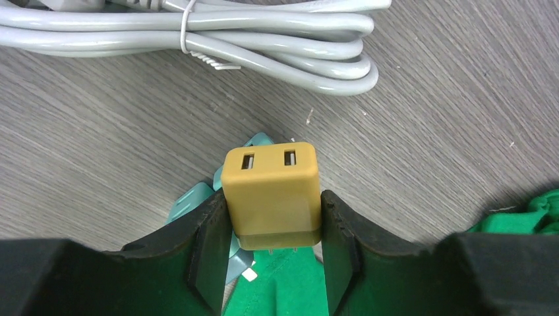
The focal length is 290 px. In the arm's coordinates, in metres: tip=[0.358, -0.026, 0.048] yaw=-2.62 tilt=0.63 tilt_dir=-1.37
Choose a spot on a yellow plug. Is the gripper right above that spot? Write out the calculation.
Yellow plug: pixel (270, 172)
Where the gripper would land: (274, 194)
Gap right in the picture ≈ -0.009 m
Gap up in the picture ≈ 0.023 m
Picture right, in the arm's axes = (cos(yaw), sin(yaw)) = (cos(-2.62), sin(-2.62)) = (-0.867, -0.498)
Picture up, in the arm's axes = (-sin(yaw), cos(yaw)) = (0.498, -0.867)
Move = gap right * picture right + gap up * picture up = -0.009 * (-0.867, -0.498) + 0.023 * (0.498, -0.867) = (0.019, -0.015) m
Target = tip + move = (0.358, -0.026) + (0.019, -0.015) = (0.377, -0.041) m
Length of the move = sqrt(0.019^2 + (-0.015)^2) = 0.024 m
Lined up (within 0.02 m)? 0.024 >= 0.02, so no
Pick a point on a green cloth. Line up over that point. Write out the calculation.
Green cloth: pixel (286, 292)
Where the gripper would land: (274, 194)
Gap right in the picture ≈ 0.012 m
Gap up in the picture ≈ -0.083 m
Picture right, in the arm's axes = (cos(yaw), sin(yaw)) = (cos(-2.62), sin(-2.62)) = (-0.867, -0.498)
Picture up, in the arm's axes = (-sin(yaw), cos(yaw)) = (0.498, -0.867)
Move = gap right * picture right + gap up * picture up = 0.012 * (-0.867, -0.498) + (-0.083) * (0.498, -0.867) = (-0.052, 0.066) m
Target = tip + move = (0.358, -0.026) + (-0.052, 0.066) = (0.306, 0.040) m
Length of the move = sqrt((-0.052)^2 + 0.066^2) = 0.084 m
Lined up before moving (within 0.02 m)? 0.084 >= 0.02, so no
